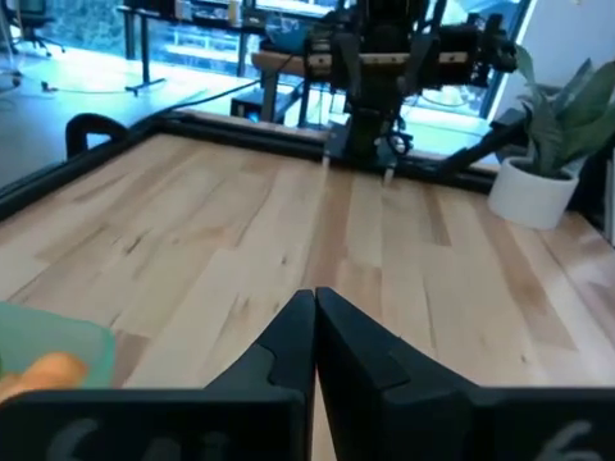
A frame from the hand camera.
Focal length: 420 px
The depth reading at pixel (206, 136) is 75.9 centimeters.
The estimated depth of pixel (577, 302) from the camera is 46.7 centimeters.
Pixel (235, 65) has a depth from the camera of 413.7 centimeters.
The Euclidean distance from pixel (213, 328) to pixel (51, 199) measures 29.6 centimeters.
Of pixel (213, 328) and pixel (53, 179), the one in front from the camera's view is pixel (213, 328).
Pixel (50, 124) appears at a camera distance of 314.1 centimeters.
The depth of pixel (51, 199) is 47.5 centimeters.
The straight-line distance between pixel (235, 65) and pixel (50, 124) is 184.1 centimeters.
